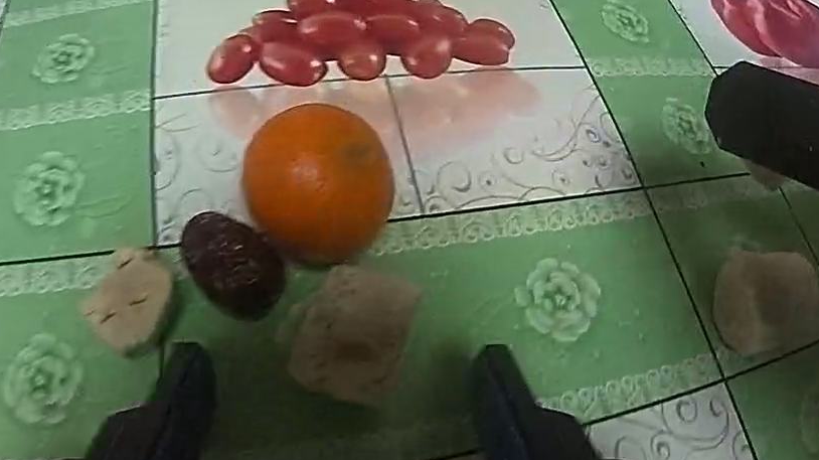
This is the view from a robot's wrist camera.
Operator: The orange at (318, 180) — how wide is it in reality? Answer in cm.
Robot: 3.1 centimeters
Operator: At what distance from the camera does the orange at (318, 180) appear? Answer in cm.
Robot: 12.6 centimeters
